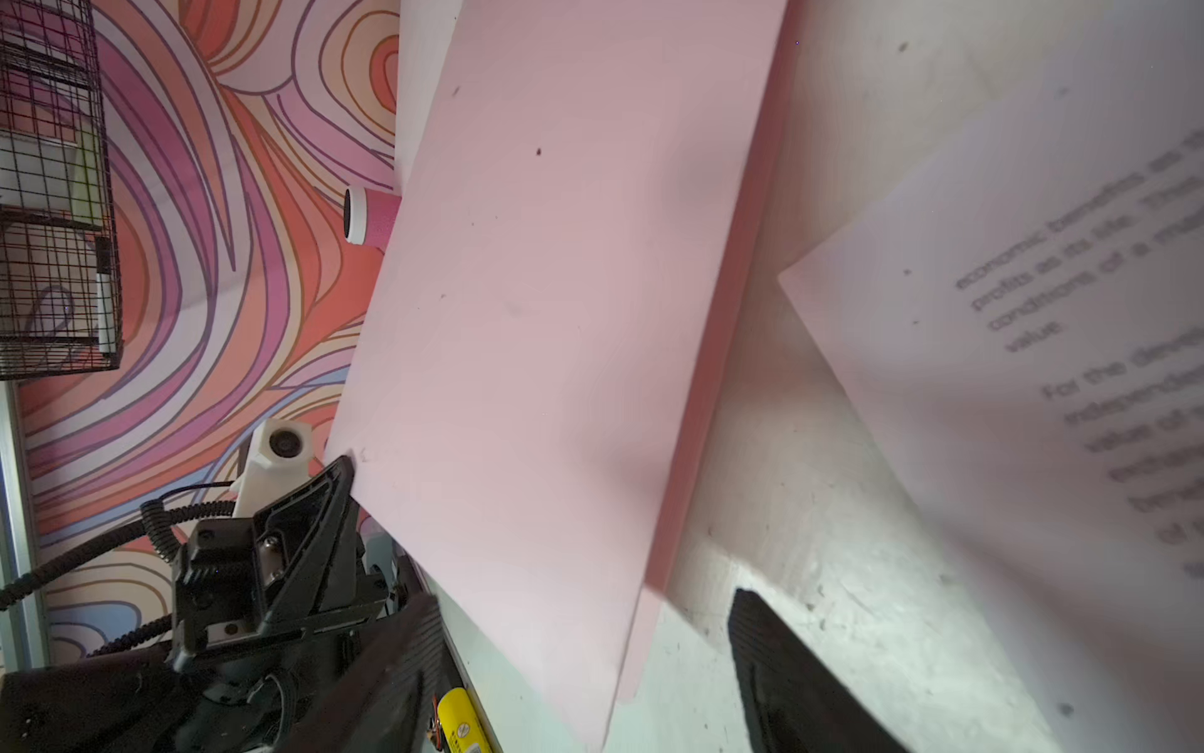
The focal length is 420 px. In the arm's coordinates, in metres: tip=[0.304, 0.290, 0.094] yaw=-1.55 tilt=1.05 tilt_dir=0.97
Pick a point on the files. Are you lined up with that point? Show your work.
Files: at (1043, 327)
Where the gripper would land if lowered straight down: (762, 547)
Error right in the picture ~ 0.066 m
Error up in the picture ~ 0.059 m
Picture right, in the arm's axes = (cos(yaw), sin(yaw)) = (cos(-1.55), sin(-1.55)) = (0.021, -1.000)
Picture up, in the arm's axes = (-sin(yaw), cos(yaw)) = (1.000, 0.021)
Move = error right * picture right + error up * picture up = 0.066 * (0.021, -1.000) + 0.059 * (1.000, 0.021) = (0.060, -0.065) m
Target = tip + move = (0.304, 0.290) + (0.060, -0.065) = (0.364, 0.225) m
Length of the move = sqrt(0.060**2 + (-0.065)**2) = 0.088 m
Lined up (within 0.02 m)? 0.088 >= 0.02, so no
